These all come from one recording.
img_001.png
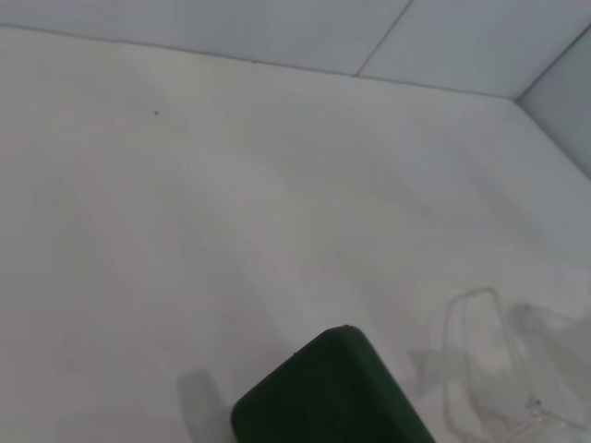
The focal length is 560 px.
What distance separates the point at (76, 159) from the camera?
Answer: roughly 0.29 m
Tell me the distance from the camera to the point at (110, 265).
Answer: roughly 0.25 m
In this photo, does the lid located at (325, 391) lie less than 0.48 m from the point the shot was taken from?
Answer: yes
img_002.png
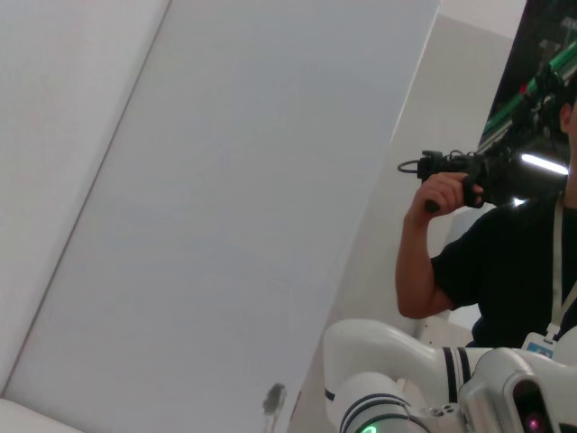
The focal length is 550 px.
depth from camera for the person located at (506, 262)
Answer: roughly 0.92 m
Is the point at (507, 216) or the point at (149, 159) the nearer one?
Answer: the point at (149, 159)
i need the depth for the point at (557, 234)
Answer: roughly 0.87 m
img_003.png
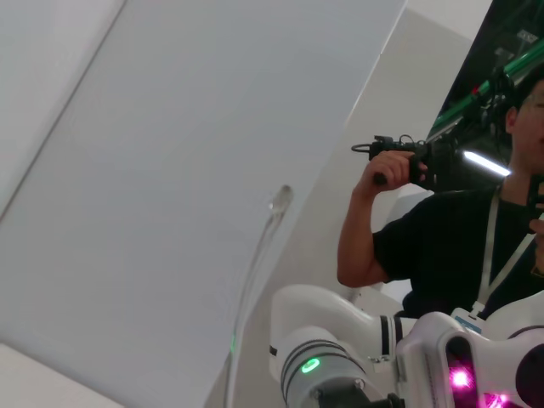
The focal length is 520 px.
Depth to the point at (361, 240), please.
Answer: roughly 1.03 m
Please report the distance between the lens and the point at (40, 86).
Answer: roughly 0.63 m
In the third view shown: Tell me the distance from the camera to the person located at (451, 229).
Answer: roughly 0.93 m
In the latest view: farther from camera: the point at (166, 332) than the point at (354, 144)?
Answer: no
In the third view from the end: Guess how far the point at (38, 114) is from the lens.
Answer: roughly 0.29 m
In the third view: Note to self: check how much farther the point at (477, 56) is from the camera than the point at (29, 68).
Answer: roughly 2.43 m
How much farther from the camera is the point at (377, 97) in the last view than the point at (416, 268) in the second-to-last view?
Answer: 0.46 m
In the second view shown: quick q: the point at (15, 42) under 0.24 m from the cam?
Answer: no
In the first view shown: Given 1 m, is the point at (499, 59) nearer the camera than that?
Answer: yes
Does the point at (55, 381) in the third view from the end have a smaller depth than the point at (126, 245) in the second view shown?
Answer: yes
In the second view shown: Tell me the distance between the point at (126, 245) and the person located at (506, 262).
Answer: roughly 0.61 m
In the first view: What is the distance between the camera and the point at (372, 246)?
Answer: roughly 0.37 m
